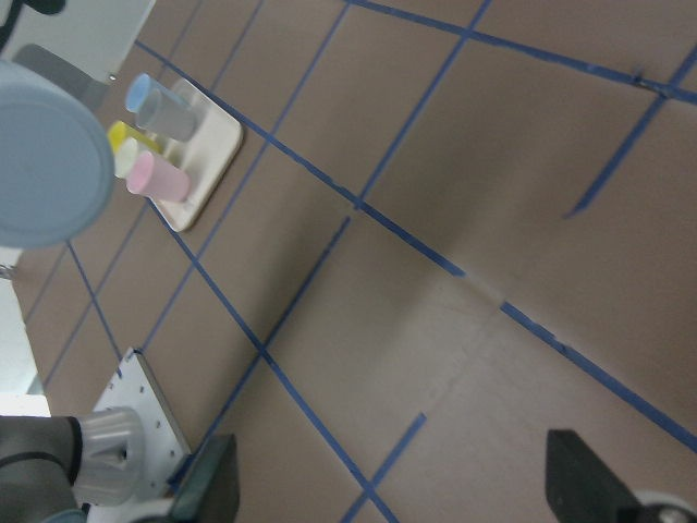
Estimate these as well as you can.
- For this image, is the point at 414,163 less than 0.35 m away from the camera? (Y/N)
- N
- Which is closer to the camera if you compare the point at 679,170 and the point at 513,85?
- the point at 679,170
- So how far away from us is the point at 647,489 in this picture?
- around 0.386 m
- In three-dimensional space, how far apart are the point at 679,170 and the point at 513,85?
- around 0.195 m
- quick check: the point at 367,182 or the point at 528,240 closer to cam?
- the point at 528,240
